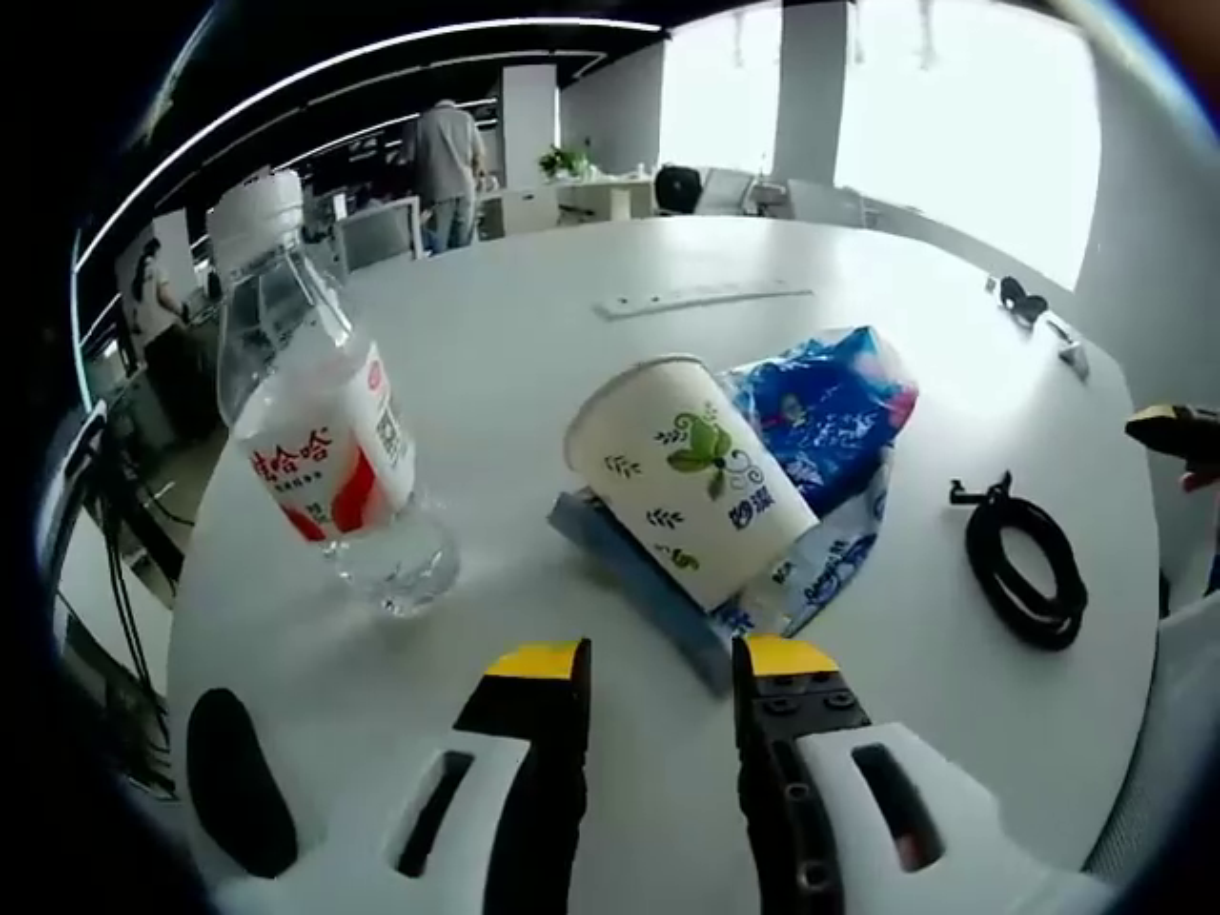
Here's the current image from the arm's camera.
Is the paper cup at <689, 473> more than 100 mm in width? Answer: No
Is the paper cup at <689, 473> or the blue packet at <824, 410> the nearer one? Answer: The paper cup is nearer.
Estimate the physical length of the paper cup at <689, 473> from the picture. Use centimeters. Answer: Best guess, 8.4 cm.
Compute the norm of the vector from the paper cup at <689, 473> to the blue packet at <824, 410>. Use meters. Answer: ~0.125 m
